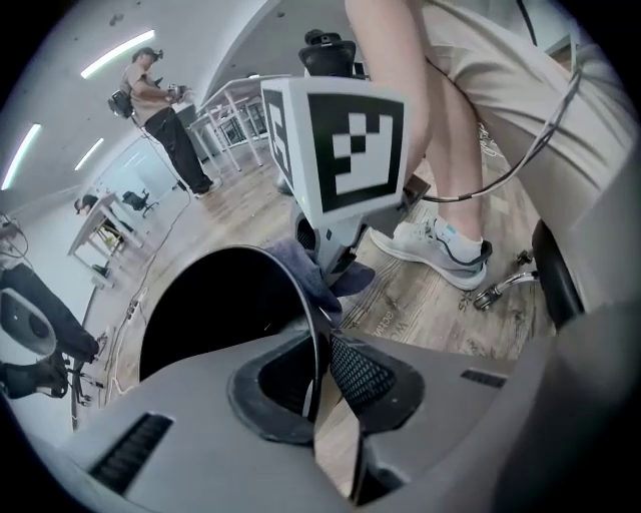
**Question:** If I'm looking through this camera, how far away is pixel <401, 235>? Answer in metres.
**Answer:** 0.361

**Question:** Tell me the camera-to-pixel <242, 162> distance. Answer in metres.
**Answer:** 1.578

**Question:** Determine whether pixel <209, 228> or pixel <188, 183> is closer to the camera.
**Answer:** pixel <209, 228>

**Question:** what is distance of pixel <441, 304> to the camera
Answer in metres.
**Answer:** 0.280

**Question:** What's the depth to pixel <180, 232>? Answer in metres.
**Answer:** 0.878

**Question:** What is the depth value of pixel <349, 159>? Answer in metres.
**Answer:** 0.062

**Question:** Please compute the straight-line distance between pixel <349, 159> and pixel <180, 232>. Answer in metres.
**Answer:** 1.338

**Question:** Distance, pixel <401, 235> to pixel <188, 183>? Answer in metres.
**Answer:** 1.688

